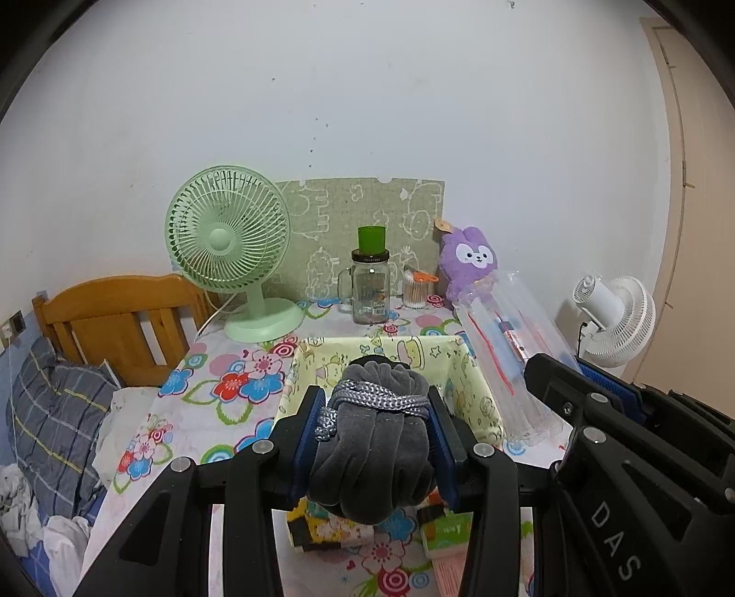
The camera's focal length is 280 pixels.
Is the spot at pixel (180, 358) farther from the camera than the spot at pixel (398, 182), or is it the other way around?
Answer:
My answer is the spot at pixel (180, 358).
Estimate the distance from the camera to the spot at pixel (547, 233). [cm]
Answer:
About 65.7cm from the camera.
What's the straight distance from the spot at pixel (432, 161) over to the spot at pixel (440, 90)? [cm]
Answer:
It's about 18.6cm.
Measure the spot at pixel (584, 369) to the spot at pixel (547, 233), straight line. [cm]
Answer:
It's about 73.8cm.
What's the z-distance of the spot at pixel (584, 369) from the camera? [cm]
Answer:
The spot at pixel (584, 369) sits about 10.1cm away.
Depth reading at the spot at pixel (522, 248)? [cm]
Answer:
Somewhere near 67.3cm.
